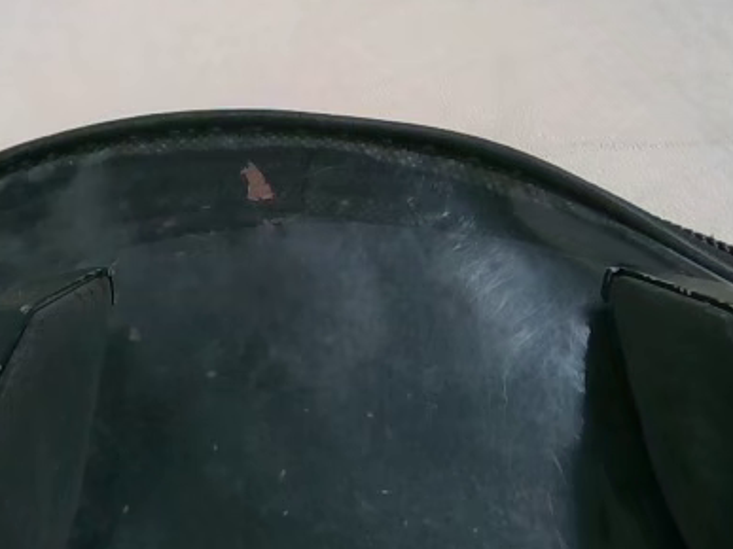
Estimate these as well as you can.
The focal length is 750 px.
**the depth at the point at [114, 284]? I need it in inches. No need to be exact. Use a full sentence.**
From the lens, the point at [114, 284] is about 4 in away.

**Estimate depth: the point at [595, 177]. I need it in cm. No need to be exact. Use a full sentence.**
The point at [595, 177] appears at a camera distance of 14 cm.

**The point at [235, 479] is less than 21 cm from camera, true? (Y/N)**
Y

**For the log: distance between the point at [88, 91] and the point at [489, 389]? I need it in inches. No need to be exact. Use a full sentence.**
The distance of the point at [88, 91] from the point at [489, 389] is about 4 in.

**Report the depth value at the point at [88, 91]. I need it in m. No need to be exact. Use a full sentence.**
In camera coordinates, the point at [88, 91] has a depth of 0.15 m.

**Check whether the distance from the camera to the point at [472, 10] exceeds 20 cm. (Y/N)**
N

